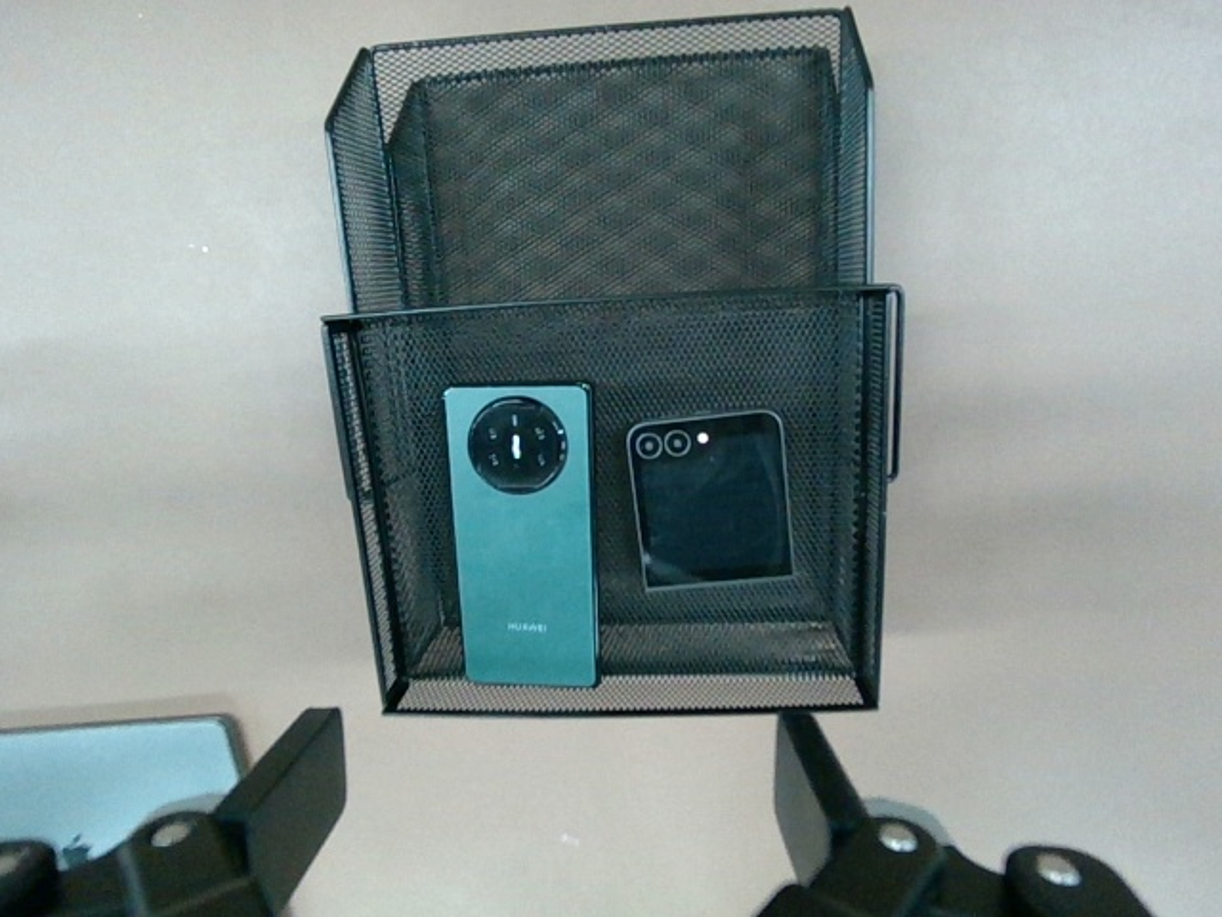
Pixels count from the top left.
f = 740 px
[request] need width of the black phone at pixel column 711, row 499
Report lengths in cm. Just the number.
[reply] 7.0
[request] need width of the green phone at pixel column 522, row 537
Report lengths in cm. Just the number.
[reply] 6.8
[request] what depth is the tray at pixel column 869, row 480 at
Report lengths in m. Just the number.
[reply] 0.345
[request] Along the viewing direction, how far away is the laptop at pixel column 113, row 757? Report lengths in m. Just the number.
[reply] 0.566
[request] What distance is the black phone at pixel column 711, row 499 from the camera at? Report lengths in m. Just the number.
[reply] 0.347
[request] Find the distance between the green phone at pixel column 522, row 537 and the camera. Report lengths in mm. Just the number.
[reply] 360
